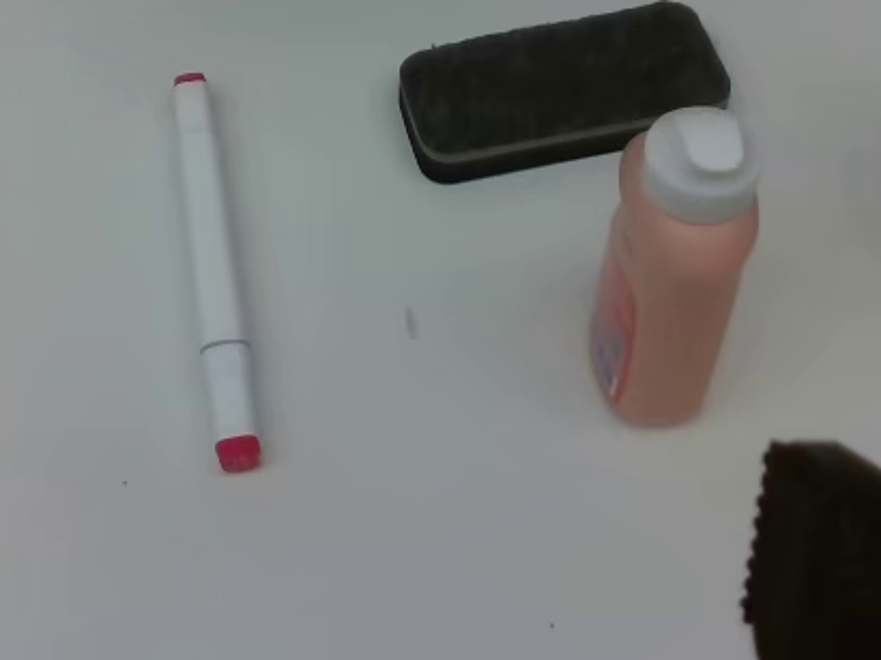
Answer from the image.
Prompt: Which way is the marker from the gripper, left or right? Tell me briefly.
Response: Left, that's it.

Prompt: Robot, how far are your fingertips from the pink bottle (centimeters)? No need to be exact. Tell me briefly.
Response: Estimated at 22 centimeters.

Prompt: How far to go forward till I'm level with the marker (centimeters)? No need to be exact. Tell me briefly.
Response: Estimated 25 centimeters.

